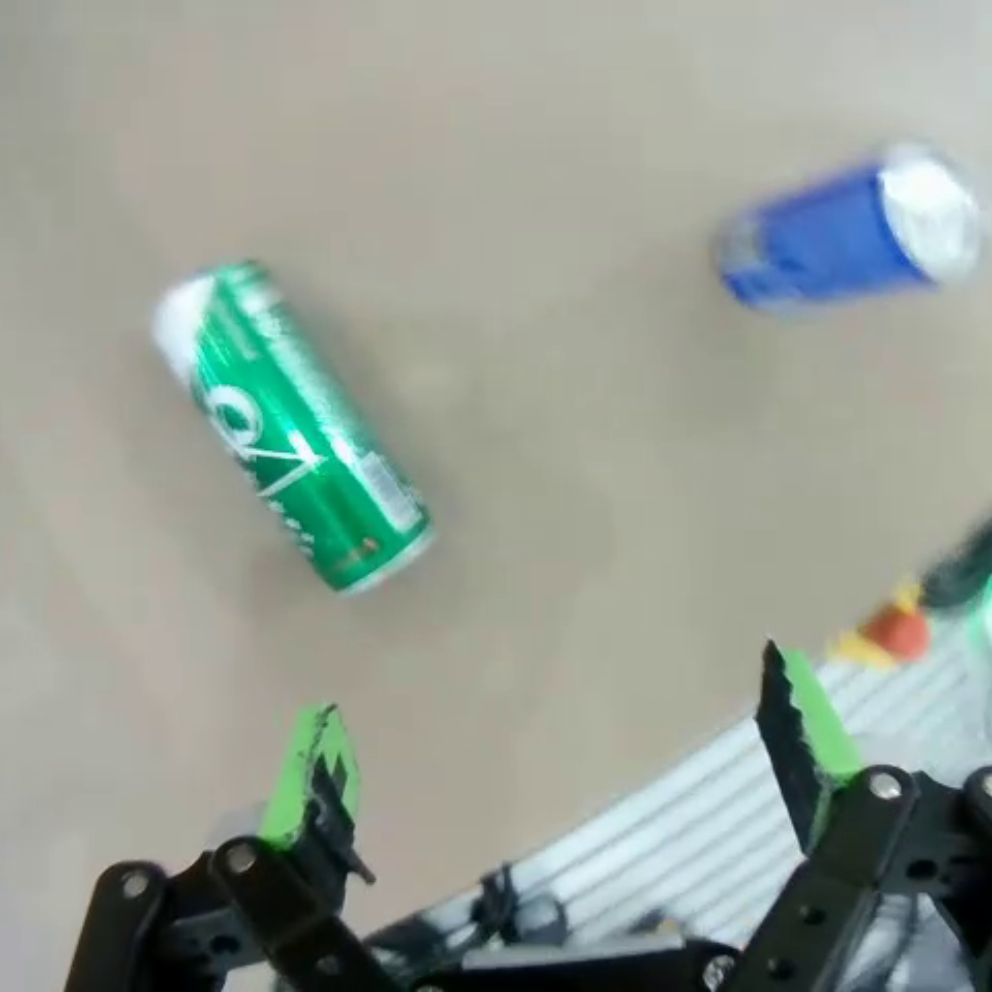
- If the image were rotated 90 degrees clockwise, would the blue can near (895, 222) be below or above the green can near (230, 339)? Answer in JSON.
- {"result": "below"}
- To crop this photo so the blue can near (895, 222) is cut out but the green can near (230, 339) stays in, which side should be trimmed: right or left? Answer in JSON.
- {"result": "right"}
